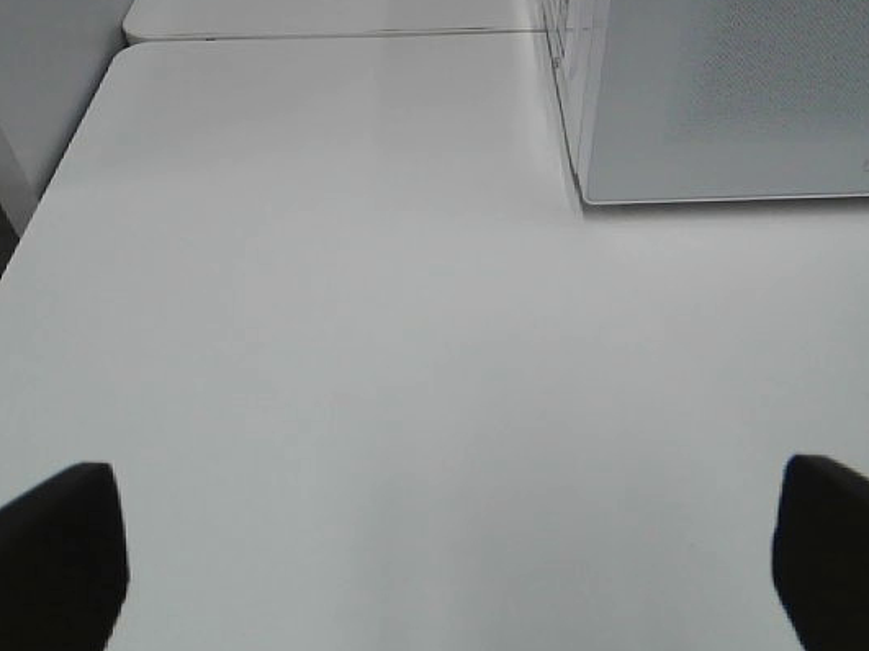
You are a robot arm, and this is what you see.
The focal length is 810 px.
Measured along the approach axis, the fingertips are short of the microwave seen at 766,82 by 34.9 cm.
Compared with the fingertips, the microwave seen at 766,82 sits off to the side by 17.5 cm to the right.
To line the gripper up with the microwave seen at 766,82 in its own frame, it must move 3.0 cm up.
